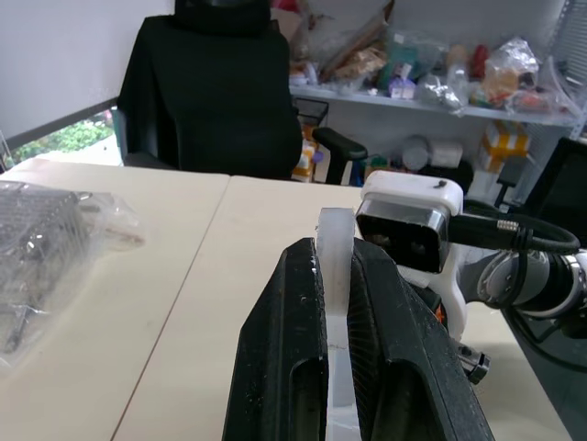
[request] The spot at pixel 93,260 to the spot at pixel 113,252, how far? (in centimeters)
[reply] The estimated distance from the spot at pixel 113,252 to the spot at pixel 93,260 is 3.3 centimeters.
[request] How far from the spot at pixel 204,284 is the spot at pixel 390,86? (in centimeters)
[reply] A string stretched from the spot at pixel 390,86 to the spot at pixel 204,284 would measure 129.8 centimeters.
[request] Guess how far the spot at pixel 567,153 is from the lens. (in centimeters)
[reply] The range from the camera to the spot at pixel 567,153 is 88.1 centimeters.
